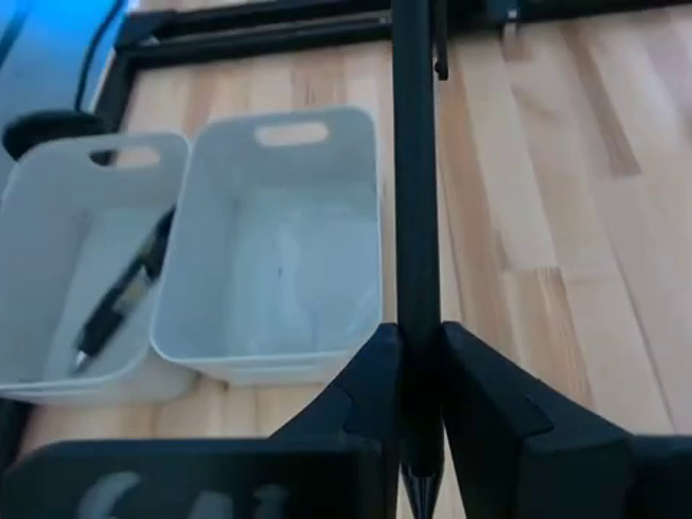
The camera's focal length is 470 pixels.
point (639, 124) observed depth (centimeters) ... 40.0
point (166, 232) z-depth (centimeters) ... 41.0
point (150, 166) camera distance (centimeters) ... 39.4
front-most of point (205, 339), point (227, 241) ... point (205, 339)
